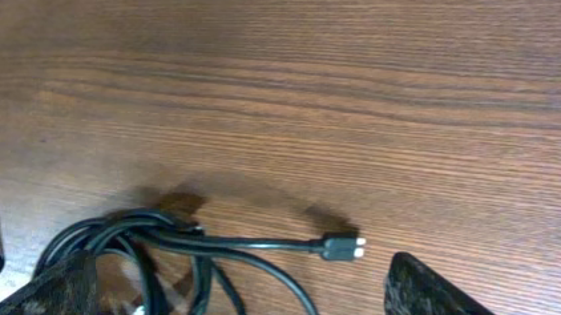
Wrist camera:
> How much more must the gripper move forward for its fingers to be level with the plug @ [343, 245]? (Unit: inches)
4.7
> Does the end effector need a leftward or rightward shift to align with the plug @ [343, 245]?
right
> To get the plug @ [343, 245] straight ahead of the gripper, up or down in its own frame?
down
